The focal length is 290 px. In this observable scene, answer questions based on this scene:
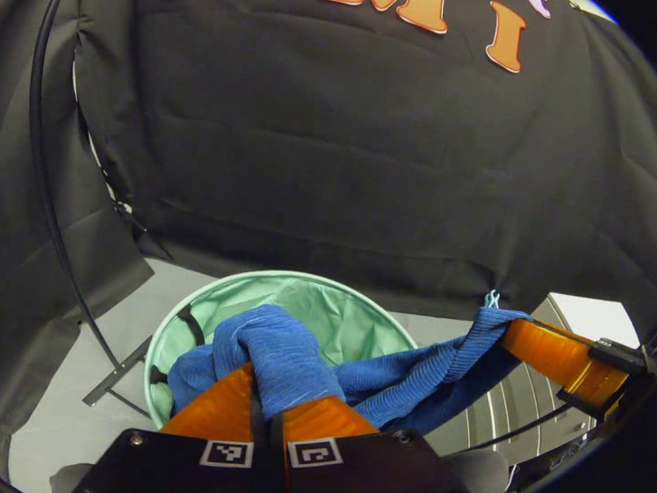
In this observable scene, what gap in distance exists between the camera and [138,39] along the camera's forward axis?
42.9 cm

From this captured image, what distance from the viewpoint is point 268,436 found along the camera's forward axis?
86mm

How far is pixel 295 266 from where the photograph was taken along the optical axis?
0.946 m

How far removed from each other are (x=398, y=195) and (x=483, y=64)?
20.17 inches

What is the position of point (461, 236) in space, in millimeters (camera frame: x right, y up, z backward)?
(453, 31, -905)

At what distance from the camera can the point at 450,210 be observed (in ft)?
2.751

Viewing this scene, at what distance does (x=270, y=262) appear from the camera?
93.5 cm

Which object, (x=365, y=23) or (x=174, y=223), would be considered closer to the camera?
(x=365, y=23)

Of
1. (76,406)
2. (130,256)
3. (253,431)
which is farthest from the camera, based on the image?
(130,256)

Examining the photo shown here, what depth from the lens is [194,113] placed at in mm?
601

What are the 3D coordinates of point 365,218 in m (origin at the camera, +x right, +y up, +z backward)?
(0.111, 0.092, -0.847)

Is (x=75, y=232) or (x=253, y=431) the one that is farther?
(x=75, y=232)

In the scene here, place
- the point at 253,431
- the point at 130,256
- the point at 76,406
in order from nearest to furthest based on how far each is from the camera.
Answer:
the point at 253,431 → the point at 76,406 → the point at 130,256

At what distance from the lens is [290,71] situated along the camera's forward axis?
22.26 inches

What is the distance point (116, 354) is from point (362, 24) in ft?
3.928

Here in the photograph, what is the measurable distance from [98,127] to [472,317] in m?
1.572

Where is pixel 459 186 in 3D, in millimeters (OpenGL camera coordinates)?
(399, 191, -786)

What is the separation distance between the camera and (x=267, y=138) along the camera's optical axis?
670 millimetres

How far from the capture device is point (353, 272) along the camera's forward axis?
0.990m

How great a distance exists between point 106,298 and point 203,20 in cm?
95.6

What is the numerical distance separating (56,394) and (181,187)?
0.832m

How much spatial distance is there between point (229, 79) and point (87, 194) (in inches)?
20.47

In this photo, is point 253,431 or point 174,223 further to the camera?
point 174,223
